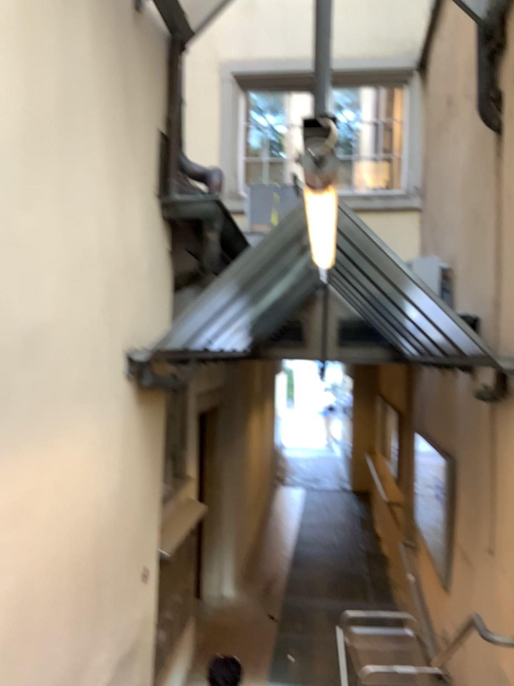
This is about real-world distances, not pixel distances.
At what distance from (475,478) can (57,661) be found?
7.47ft

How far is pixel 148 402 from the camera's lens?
146 inches

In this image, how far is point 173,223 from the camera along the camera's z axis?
3.78 meters

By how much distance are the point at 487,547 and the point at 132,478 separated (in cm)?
180

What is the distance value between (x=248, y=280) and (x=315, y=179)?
7.89 feet

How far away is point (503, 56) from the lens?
3337 millimetres

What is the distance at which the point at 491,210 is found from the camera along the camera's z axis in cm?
356

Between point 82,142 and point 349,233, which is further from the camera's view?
point 349,233

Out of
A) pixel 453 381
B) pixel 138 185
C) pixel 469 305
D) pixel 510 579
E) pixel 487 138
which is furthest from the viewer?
pixel 453 381

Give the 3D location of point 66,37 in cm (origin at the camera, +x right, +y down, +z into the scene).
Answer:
(-68, -109, 244)

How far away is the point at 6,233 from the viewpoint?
80.6 inches

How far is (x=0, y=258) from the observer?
2.01 m

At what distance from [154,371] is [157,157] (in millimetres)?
1153

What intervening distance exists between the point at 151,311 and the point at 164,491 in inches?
60.9

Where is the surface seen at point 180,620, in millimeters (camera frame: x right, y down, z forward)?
(-566, 2031, 4895)

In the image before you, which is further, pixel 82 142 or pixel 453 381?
pixel 453 381

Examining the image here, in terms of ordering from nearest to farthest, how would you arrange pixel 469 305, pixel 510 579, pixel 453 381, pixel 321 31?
pixel 321 31 → pixel 510 579 → pixel 469 305 → pixel 453 381

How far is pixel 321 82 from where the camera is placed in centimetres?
124

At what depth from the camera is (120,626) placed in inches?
129

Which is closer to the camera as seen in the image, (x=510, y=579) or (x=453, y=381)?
(x=510, y=579)

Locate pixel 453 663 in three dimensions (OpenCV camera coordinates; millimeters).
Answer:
(1165, 1903, 3987)

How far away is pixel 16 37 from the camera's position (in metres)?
2.07

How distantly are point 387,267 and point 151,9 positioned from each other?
67.1 inches
